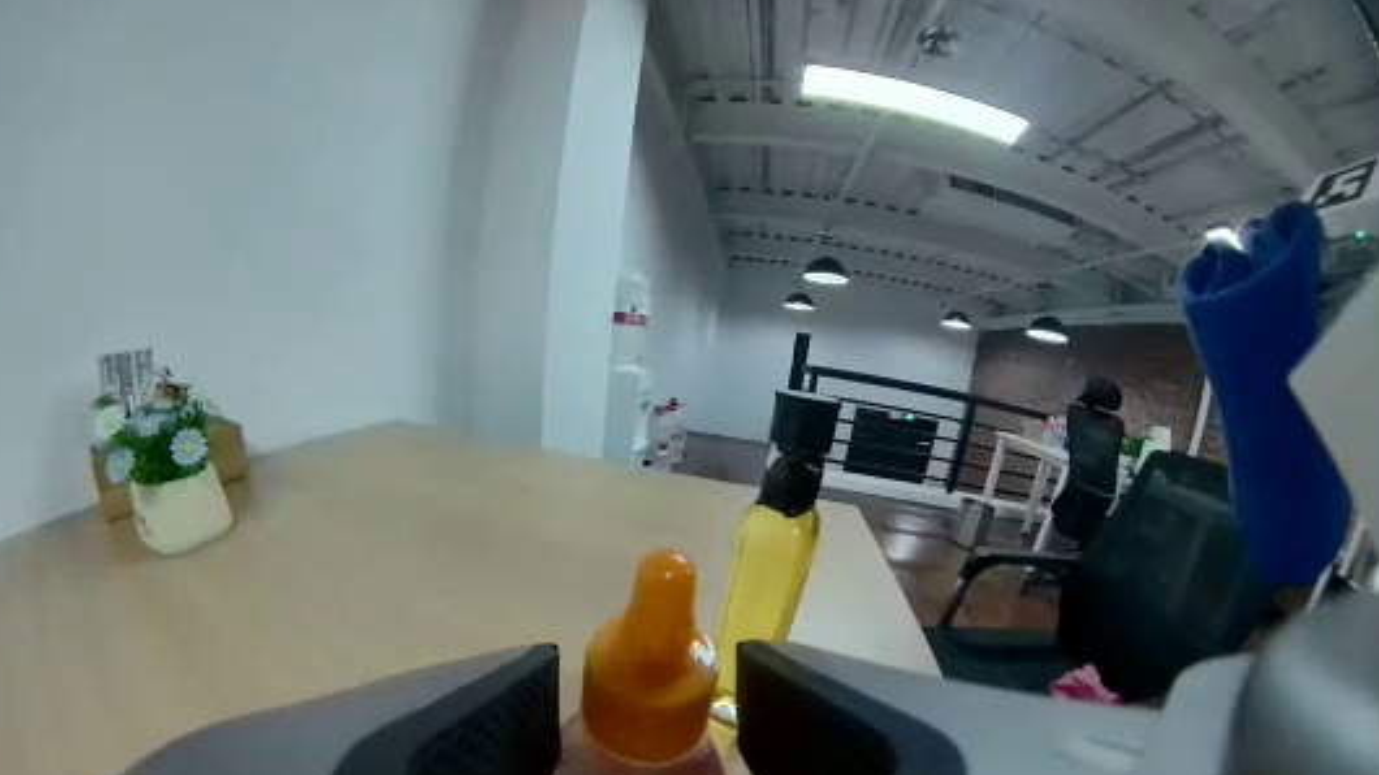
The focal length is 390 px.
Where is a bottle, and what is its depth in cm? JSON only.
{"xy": [771, 560], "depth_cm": 19.5}
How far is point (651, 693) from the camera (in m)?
0.086
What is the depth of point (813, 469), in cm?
18.7
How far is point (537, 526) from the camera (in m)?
0.454
